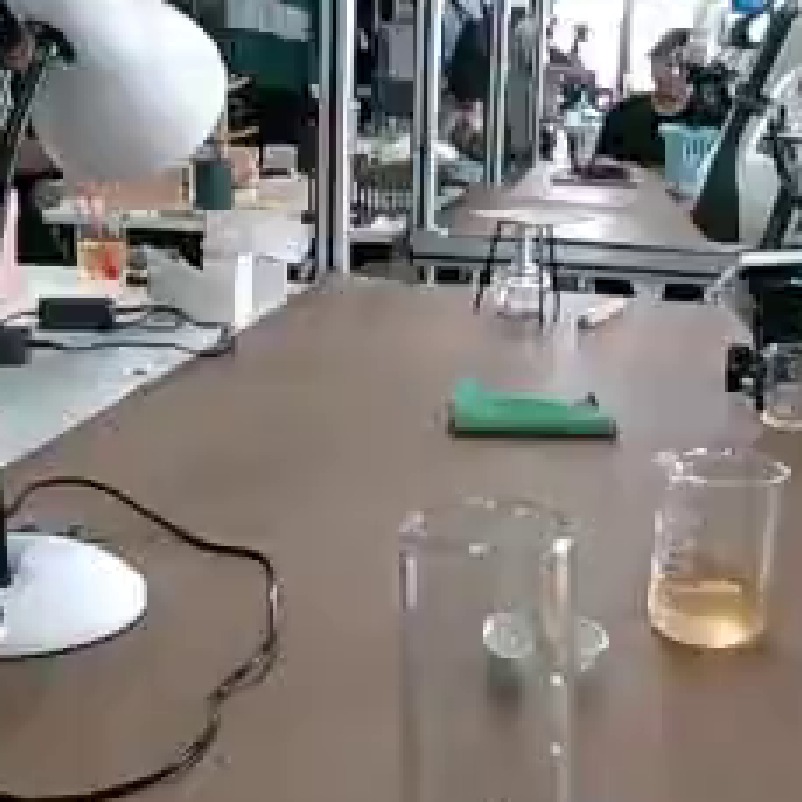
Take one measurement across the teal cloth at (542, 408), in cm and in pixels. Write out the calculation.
Physical span ≈ 13.7 cm
Opposite edges: (453, 408), (600, 408)
Apparent span = 600 − 453 = 147 px
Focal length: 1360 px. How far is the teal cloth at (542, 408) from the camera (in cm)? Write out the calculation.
Depth = focal length × physical span ÷ apparent span = 1360 × 13.7 ÷ 147 = 126.7 cm
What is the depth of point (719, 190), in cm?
144.8
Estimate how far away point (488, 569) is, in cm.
13.5
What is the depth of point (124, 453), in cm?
106.0
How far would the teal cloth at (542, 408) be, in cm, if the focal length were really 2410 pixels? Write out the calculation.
Depth = focal length × physical span ÷ apparent span = 2410 × 13.7 ÷ 147 = 224.6 cm
